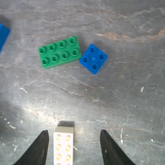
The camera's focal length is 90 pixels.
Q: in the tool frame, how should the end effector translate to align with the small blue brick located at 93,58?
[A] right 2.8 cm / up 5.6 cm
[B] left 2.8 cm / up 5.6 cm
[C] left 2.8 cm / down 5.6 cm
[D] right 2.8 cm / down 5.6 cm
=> [A]
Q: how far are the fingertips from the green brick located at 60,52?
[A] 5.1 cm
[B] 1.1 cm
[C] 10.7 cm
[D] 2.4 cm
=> [C]
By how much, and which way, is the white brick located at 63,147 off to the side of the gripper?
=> Left 1.8 cm
